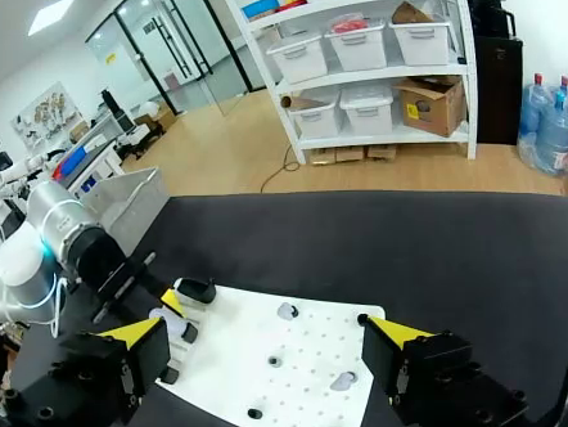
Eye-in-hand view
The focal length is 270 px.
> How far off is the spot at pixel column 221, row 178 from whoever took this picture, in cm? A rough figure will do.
Close to 212 cm.
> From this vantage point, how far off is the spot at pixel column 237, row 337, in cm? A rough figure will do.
Roughly 29 cm.
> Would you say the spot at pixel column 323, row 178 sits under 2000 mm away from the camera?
yes
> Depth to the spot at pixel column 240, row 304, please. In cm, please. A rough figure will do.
That's 32 cm.
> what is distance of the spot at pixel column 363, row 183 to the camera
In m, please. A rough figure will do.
The camera is 1.54 m from the spot at pixel column 363, row 183.
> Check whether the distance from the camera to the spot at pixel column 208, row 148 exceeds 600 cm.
no
